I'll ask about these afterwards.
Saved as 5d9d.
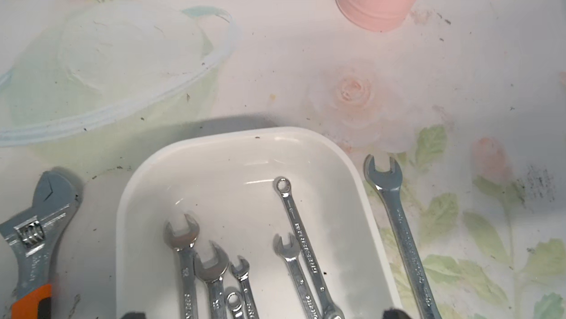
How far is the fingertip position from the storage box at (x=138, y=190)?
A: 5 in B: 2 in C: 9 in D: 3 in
A
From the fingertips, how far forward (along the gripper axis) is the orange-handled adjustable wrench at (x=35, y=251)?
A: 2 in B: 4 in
B
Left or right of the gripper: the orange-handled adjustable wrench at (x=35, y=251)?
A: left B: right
A
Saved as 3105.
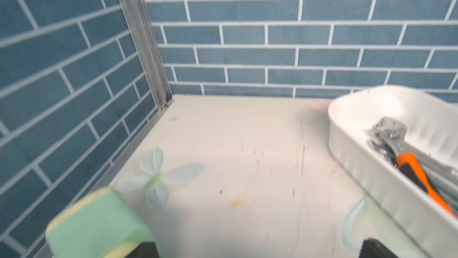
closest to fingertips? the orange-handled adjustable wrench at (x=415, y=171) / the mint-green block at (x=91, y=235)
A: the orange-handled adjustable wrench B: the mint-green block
B
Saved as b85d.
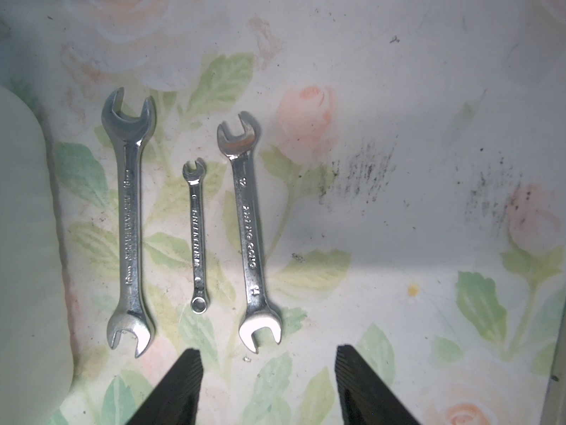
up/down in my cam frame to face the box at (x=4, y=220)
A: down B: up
B
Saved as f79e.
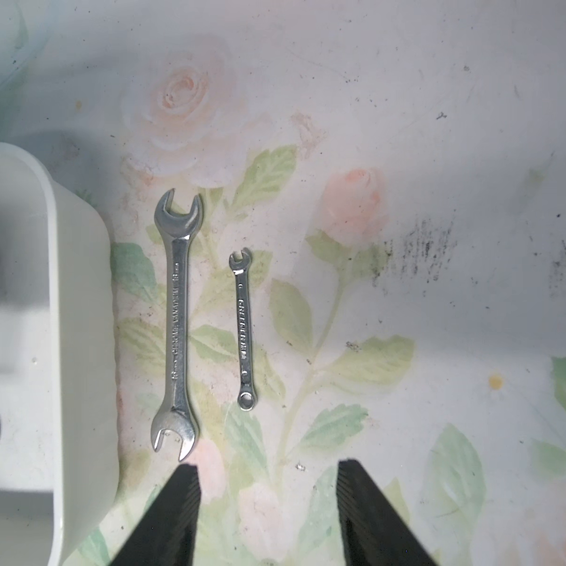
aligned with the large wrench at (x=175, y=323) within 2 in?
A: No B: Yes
A
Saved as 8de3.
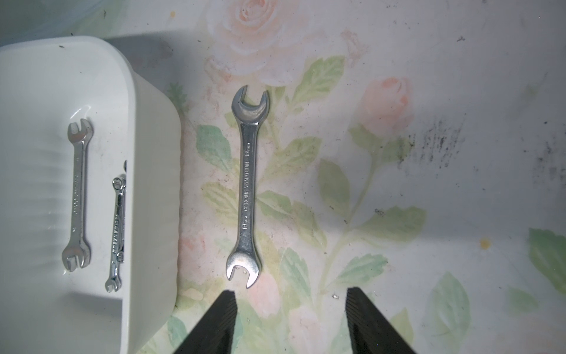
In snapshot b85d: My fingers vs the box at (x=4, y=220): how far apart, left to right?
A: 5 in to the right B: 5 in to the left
B
